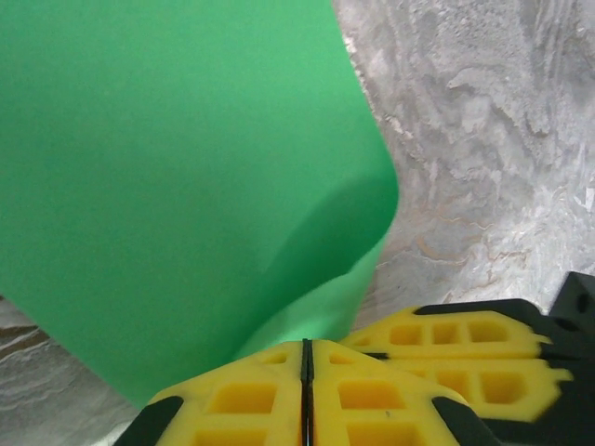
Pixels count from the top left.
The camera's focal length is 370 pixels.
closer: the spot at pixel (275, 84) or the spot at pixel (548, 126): The spot at pixel (275, 84).
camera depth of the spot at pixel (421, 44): 4.9 inches.
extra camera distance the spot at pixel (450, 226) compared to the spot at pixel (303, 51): 2.8 inches.
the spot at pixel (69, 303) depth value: 2.9 inches.
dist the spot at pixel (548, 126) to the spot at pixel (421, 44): 5.6 inches.
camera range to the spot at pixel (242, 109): 3.4 inches.
